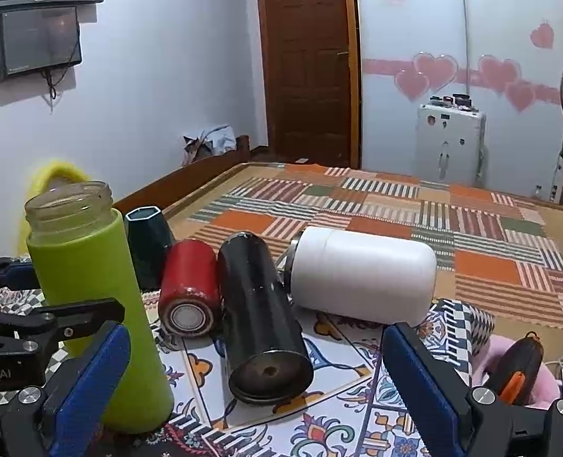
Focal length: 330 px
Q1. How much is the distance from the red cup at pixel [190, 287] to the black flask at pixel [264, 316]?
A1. Estimated: 8.4cm.

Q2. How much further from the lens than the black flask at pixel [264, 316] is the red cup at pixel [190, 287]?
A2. About 4.5cm further away.

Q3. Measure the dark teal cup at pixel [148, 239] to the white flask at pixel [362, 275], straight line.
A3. Close to 24.5cm.

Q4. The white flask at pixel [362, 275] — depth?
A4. Looks like 28.3cm.

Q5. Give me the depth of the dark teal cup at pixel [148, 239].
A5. Looks like 37.0cm.

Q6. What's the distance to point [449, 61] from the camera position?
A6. Its depth is about 166.0cm.

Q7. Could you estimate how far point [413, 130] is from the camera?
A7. 195.8cm or so.

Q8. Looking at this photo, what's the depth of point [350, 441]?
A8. Close to 20.2cm.

